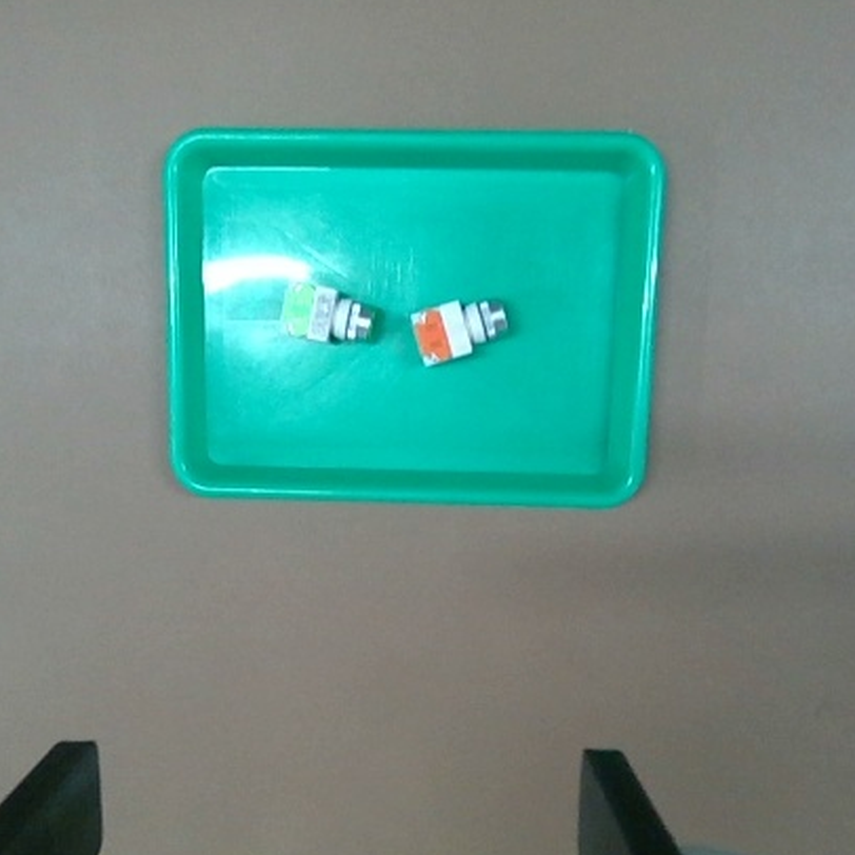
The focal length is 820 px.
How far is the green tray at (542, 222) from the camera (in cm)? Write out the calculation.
True size ≈ 33.6 cm
Opposite edges: (170, 310), (652, 320)
Apparent size = √((652 − 170)² + (320 − 310)²) = 482 px
Depth = focal length × true size / apparent size = 820 × 33.6 / 482 = 57.2 cm
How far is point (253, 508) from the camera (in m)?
0.617
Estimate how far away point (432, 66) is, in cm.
55.6
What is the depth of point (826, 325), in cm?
57.7
